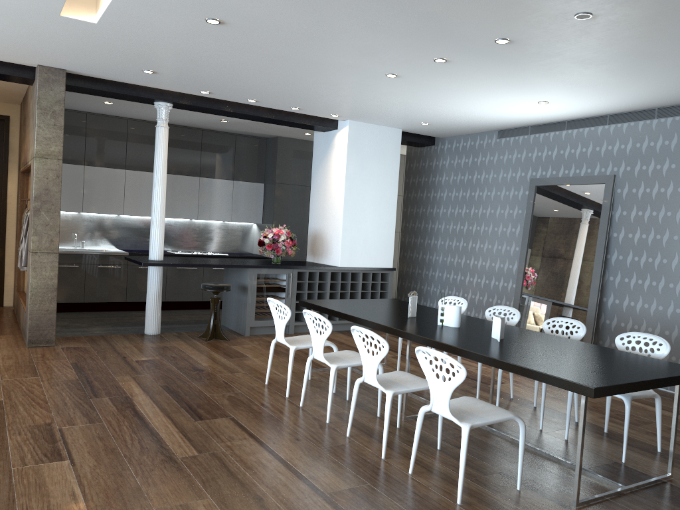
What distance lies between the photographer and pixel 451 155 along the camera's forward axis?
9.08 metres

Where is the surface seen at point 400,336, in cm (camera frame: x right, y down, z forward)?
(47, 63, 457)

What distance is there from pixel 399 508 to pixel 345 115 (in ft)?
18.9

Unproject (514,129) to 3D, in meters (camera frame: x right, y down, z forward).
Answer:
(2.37, -1.71, 8.02)

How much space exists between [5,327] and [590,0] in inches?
282

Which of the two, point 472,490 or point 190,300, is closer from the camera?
point 472,490

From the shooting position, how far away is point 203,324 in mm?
8355

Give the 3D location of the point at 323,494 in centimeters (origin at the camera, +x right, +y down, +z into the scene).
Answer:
(-9, 134, 330)

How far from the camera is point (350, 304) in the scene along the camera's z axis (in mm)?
5904

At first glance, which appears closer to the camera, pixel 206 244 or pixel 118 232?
pixel 118 232

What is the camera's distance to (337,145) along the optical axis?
846 centimetres

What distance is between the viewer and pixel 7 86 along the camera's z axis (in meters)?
7.41

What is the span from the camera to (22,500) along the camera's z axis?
119 inches

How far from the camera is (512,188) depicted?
316 inches

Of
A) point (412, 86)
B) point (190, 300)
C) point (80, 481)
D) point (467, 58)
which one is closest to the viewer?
point (80, 481)

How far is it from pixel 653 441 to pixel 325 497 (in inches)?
110

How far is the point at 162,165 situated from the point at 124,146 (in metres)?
2.30

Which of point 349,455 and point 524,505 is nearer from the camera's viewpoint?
point 524,505

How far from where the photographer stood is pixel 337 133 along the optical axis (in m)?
8.47

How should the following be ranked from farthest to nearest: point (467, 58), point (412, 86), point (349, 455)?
point (412, 86) → point (467, 58) → point (349, 455)

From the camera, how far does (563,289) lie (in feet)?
23.4

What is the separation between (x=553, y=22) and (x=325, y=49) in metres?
1.86

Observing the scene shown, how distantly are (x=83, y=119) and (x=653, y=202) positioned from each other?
7.83 metres
